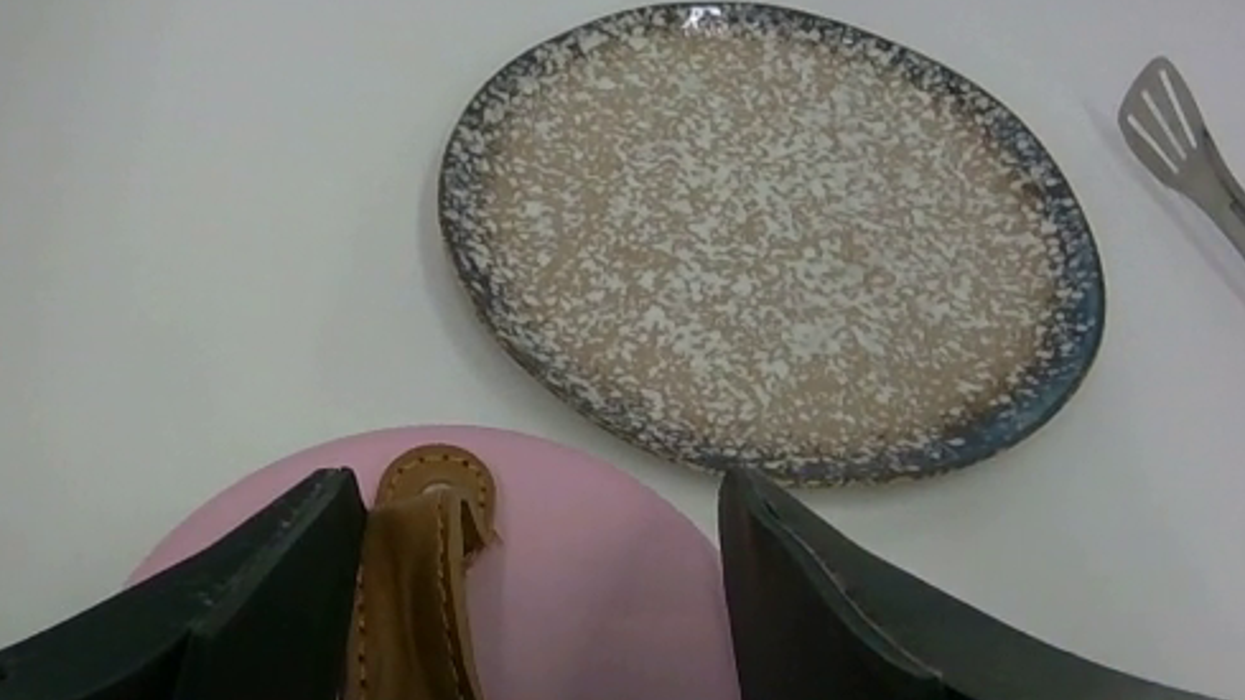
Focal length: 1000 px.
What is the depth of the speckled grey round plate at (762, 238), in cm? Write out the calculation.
Physical size ~ 27.0 cm
Edges: (441, 184), (1103, 301)
Size in pixels = sqrt((1103 - 441)**2 + (301 - 184)**2) = 672 px
Distance from the camera = focal length * physical size / size in pixels = 1000 * 27.0 / 672 = 40.2 cm
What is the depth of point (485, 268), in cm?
38.9
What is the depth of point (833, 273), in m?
0.408
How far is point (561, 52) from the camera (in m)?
0.467
